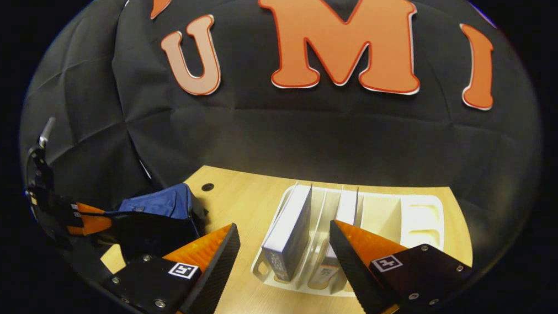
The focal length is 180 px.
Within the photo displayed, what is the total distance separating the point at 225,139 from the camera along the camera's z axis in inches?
24.66

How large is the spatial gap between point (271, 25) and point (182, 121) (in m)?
0.531

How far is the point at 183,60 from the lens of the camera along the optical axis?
1.429ft

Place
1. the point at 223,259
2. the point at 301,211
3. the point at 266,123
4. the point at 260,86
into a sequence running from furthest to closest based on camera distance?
the point at 266,123
the point at 260,86
the point at 301,211
the point at 223,259

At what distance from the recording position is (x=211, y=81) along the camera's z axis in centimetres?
46.7

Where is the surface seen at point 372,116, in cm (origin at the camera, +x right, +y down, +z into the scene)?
(24.6, -11.6, 40.1)

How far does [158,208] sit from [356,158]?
2.049 ft

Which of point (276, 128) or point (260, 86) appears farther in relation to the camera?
point (276, 128)

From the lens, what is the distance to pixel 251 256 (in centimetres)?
37.6

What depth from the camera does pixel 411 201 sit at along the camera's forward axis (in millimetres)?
272

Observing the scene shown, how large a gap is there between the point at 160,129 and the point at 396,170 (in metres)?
0.970

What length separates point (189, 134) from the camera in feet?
2.195

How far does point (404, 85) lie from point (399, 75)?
3.2cm

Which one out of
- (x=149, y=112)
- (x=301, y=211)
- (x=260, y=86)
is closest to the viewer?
(x=301, y=211)

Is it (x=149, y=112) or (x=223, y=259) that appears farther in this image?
(x=149, y=112)

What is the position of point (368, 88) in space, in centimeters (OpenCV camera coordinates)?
(21.6, -18.4, 35.0)

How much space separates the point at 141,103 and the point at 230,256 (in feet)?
2.657

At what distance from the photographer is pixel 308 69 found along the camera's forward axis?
0.363 meters

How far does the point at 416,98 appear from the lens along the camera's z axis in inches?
12.66

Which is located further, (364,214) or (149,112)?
(149,112)

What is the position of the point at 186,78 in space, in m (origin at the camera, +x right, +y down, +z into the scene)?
(-0.321, -0.305, 0.489)

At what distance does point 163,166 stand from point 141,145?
0.556ft

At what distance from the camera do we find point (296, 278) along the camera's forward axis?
0.305 m
